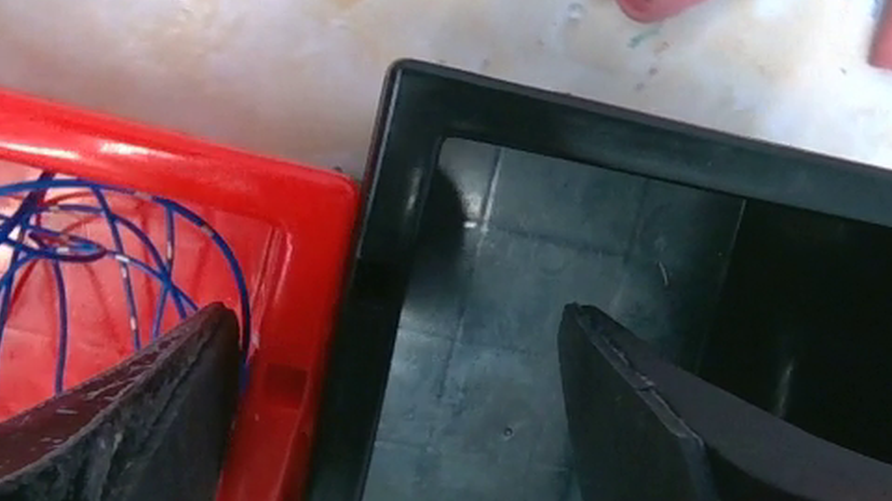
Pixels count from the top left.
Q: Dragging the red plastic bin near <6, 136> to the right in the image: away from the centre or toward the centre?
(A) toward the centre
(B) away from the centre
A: A
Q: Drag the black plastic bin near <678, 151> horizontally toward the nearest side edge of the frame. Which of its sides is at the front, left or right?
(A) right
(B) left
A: A
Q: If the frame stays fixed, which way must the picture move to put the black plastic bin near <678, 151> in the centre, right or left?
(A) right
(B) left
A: B
